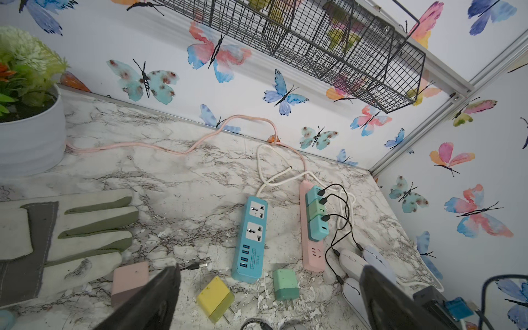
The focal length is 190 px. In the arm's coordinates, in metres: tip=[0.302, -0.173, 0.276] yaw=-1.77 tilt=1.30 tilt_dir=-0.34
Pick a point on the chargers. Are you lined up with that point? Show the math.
Chargers: at (215, 299)
Spot straight below the gripper: below the picture
Error right in the picture ≈ 0.030 m
Error up in the picture ≈ 0.040 m
Picture right, in the arm's axes = (cos(yaw), sin(yaw)) = (cos(-1.77), sin(-1.77)) = (-0.198, -0.980)
Picture up, in the arm's axes = (-sin(yaw), cos(yaw)) = (0.980, -0.198)
Move = error right × picture right + error up × picture up = 0.030 × (-0.198, -0.980) + 0.040 × (0.980, -0.198) = (0.033, -0.037) m
Target = tip + move = (0.302, -0.173) + (0.033, -0.037) = (0.335, -0.210) m
Length of the move = √(0.033² + (-0.037)²) = 0.050 m
Lined up (within 0.02 m)? 0.050 ≥ 0.02, so no
